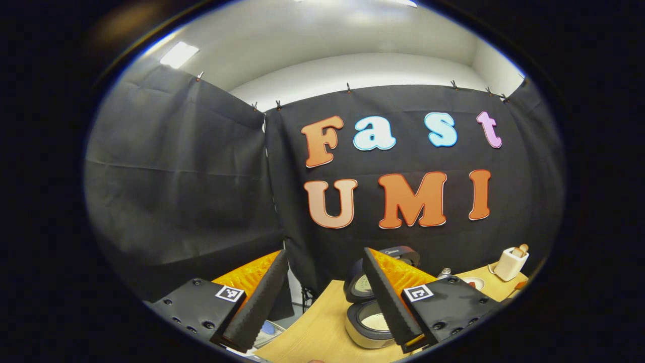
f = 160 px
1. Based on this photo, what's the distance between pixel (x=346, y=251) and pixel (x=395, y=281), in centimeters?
88.6 centimeters
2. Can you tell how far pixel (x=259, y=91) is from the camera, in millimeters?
1248 millimeters
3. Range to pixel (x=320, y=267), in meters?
1.017 meters
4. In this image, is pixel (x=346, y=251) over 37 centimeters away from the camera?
Yep
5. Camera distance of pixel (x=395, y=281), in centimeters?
8.4 centimeters
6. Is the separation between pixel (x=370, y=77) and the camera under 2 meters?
Yep
